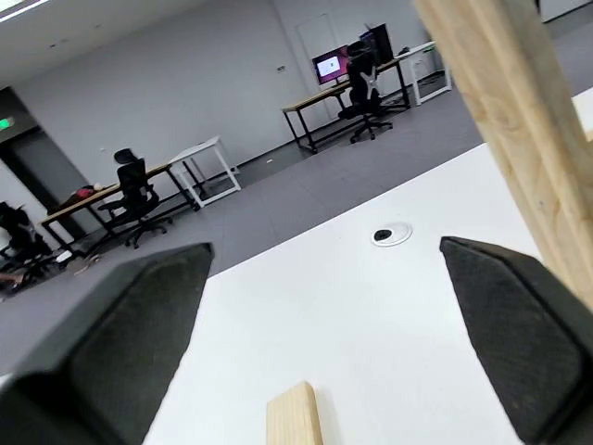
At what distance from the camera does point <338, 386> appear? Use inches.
9.5 in
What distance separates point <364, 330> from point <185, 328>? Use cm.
23.3 cm
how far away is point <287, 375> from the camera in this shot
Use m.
0.270 m
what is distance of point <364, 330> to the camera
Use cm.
28.2 cm
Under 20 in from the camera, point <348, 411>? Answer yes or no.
yes
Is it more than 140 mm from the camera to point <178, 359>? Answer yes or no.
no
